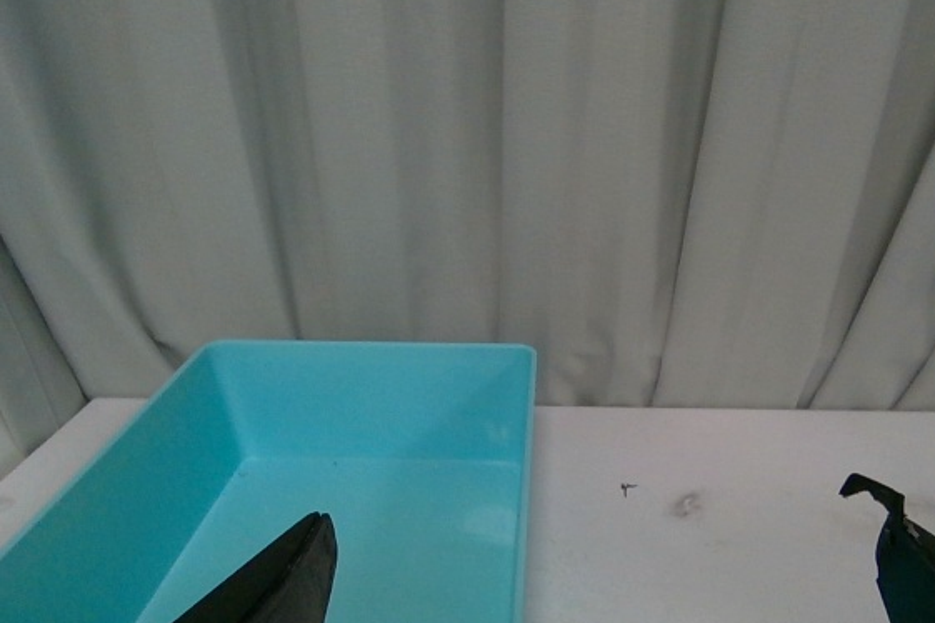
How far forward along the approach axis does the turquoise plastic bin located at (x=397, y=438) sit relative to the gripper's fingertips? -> approximately 343 mm
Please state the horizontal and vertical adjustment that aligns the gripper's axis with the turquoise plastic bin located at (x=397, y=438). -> left 112 mm, then down 227 mm
